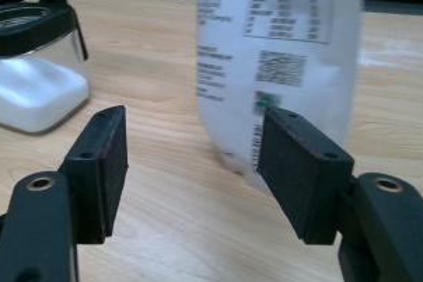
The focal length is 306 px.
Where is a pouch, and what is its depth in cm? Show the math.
Location: (279, 41)
Edge pixels: (196, 71), (354, 71)
Span in the image = 354 - 196 = 158 px
Actual span: about 7.5 cm
Depth = focal length * actual span / span in the image = 306 * 7.5 / 158 = 14.5 cm
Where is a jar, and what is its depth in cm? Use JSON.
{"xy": [23, 68], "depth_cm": 20.9}
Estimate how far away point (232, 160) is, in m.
0.175
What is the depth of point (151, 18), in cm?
47.0
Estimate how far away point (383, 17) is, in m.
0.419
